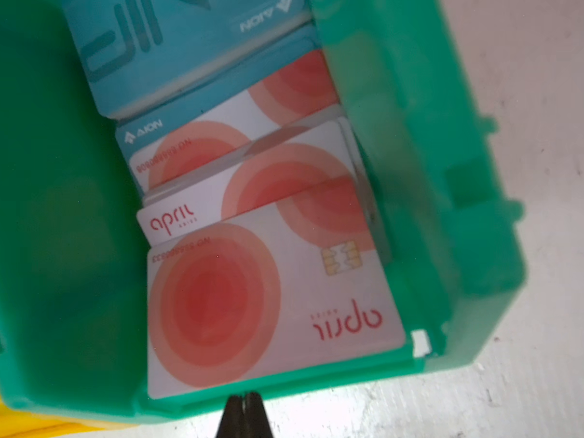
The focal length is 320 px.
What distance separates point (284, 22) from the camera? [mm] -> 109 mm
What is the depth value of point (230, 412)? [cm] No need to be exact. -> 8 cm
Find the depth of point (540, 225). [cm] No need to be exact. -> 13 cm
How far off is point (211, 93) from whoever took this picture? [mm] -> 119 mm
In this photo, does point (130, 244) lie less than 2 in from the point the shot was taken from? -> no
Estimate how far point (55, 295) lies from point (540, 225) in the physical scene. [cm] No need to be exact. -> 17 cm
